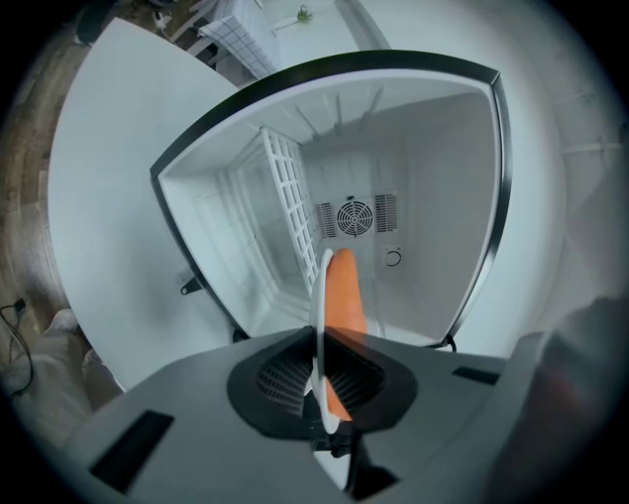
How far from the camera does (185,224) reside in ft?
0.65

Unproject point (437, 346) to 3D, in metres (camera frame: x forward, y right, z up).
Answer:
(0.210, 0.237, -0.183)

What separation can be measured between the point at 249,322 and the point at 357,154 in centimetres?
43.8

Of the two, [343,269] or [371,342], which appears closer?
[371,342]

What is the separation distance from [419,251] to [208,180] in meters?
0.46

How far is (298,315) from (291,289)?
0.10 m

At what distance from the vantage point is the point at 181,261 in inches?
8.90

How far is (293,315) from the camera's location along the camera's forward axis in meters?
0.34

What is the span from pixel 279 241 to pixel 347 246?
181mm

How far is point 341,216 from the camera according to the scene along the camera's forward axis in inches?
13.53

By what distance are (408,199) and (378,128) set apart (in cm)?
16.5

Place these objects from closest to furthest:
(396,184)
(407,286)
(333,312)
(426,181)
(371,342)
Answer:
(371,342) → (333,312) → (426,181) → (396,184) → (407,286)

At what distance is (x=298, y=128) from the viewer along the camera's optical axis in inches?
6.62

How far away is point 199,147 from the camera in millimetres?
124

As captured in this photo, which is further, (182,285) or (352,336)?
(182,285)

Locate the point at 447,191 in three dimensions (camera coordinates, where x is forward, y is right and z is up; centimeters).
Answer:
(16.5, 19.1, 8.7)

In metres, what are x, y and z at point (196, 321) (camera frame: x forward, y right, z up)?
(0.236, -0.234, -0.138)

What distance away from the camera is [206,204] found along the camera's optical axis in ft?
0.77

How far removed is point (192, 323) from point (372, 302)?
388mm

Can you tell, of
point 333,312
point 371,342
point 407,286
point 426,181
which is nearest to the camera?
point 371,342

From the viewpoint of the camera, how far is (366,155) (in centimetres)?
26.7

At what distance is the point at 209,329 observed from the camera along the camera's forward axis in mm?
260

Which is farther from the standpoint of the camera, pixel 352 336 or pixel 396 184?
pixel 396 184
